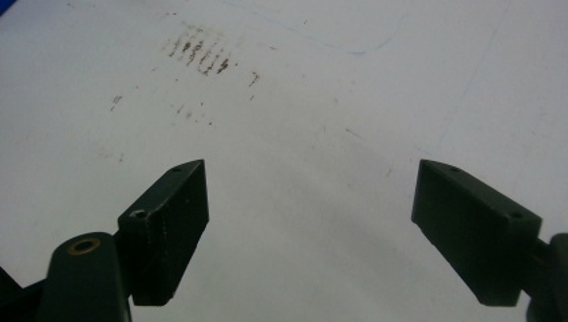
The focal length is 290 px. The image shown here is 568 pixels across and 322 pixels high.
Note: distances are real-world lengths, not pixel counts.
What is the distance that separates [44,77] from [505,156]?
410mm

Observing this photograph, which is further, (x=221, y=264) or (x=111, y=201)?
(x=111, y=201)

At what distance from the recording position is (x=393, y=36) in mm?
247

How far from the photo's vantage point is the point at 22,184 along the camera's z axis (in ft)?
0.831

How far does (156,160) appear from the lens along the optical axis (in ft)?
0.794

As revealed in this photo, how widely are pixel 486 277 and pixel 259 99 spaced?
0.204 m

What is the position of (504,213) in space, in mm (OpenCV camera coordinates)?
(51, 12, 67)

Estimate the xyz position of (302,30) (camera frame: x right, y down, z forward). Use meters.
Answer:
(0.017, -0.117, 0.261)

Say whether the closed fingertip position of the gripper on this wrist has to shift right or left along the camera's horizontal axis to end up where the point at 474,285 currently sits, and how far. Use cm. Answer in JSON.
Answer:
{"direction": "right", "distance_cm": 4.1}

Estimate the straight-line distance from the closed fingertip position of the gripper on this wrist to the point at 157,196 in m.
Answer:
0.056

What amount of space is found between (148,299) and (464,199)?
0.085m

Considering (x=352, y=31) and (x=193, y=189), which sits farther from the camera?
(x=352, y=31)

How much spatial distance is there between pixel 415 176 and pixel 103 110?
0.891 feet

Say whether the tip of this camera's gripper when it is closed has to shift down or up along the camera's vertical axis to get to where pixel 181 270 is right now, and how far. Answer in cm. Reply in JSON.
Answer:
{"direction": "down", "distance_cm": 2.3}

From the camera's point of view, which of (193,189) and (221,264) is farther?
(221,264)

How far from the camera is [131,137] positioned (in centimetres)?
25.2

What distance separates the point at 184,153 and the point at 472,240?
0.696 feet

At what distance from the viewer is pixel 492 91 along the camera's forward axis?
22.1 cm

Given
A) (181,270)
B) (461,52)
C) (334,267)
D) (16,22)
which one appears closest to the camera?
(181,270)

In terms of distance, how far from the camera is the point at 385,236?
0.658 ft

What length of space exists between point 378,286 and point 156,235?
16.8 centimetres

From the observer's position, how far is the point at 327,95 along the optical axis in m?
0.238

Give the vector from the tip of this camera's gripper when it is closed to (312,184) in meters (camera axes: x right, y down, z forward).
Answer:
(0.013, 0.011, 0.106)

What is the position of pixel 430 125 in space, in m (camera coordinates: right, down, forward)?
(0.111, -0.027, 0.220)

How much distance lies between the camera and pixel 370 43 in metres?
0.248

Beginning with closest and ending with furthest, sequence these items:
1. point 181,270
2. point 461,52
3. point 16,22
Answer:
point 181,270, point 461,52, point 16,22

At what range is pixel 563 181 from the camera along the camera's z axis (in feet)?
0.643
